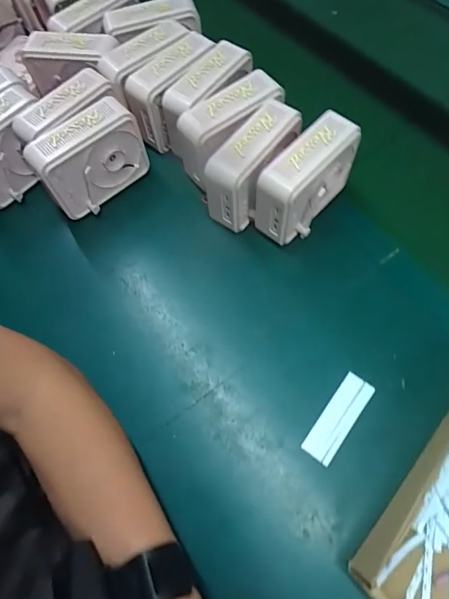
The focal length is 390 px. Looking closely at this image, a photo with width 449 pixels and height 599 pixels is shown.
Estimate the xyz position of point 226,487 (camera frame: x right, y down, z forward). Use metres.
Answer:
(0.002, 0.173, 0.363)

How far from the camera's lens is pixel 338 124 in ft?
1.34

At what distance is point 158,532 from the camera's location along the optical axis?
28.8cm

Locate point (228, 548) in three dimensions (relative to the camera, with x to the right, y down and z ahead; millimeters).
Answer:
(4, 216, 342)

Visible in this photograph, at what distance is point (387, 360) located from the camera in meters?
0.40

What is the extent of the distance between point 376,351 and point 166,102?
0.36 metres

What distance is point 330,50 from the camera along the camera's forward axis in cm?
63.8

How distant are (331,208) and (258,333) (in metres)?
0.19

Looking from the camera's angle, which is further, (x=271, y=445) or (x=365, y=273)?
(x=365, y=273)

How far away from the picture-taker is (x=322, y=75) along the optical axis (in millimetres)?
644

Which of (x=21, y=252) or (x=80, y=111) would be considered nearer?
(x=80, y=111)

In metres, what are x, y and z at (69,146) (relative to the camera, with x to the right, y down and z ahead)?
(-0.168, -0.165, 0.425)

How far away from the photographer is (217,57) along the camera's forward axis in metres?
0.46

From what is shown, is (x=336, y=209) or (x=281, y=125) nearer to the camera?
(x=281, y=125)

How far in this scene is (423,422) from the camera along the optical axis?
1.220ft

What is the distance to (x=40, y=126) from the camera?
44.1cm

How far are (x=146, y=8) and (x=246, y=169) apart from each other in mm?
308

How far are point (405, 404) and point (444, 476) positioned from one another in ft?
0.22

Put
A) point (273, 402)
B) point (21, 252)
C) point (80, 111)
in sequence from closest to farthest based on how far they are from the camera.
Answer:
point (273, 402)
point (80, 111)
point (21, 252)

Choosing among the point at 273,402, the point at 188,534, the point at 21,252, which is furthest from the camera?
the point at 21,252

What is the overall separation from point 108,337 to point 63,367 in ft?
0.32

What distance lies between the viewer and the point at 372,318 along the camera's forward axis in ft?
1.36

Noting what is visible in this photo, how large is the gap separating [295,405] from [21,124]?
0.43 meters
